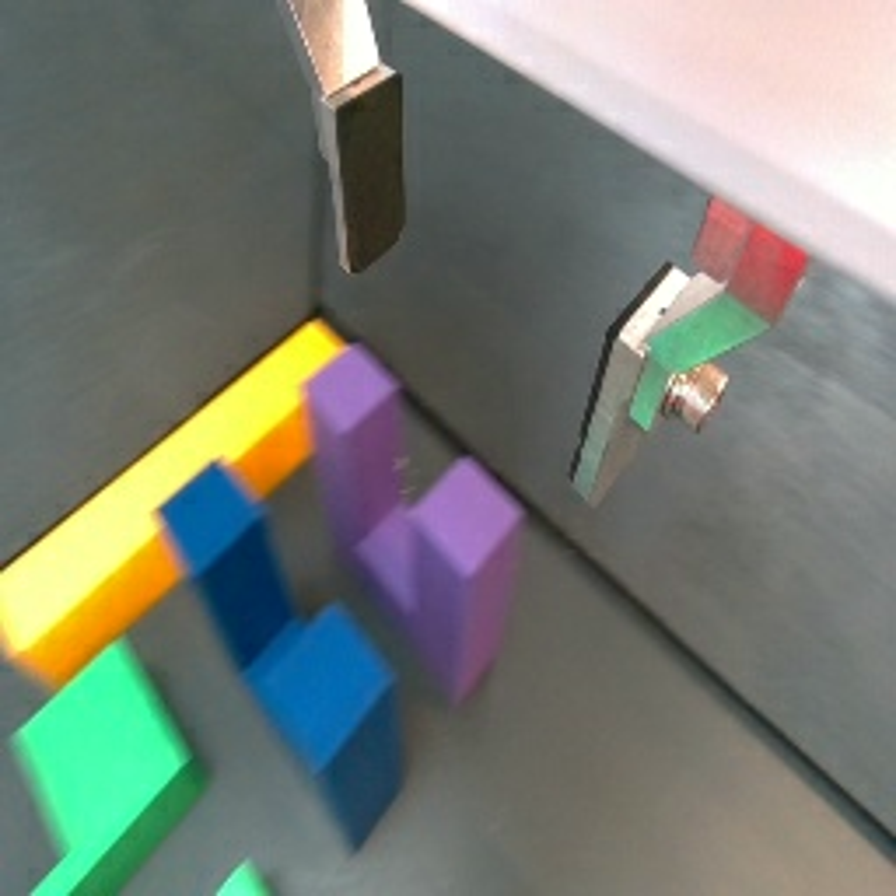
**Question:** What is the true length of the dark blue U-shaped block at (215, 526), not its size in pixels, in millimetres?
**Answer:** around 68 mm

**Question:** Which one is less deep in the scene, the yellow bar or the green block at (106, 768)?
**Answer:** The green block is in front.

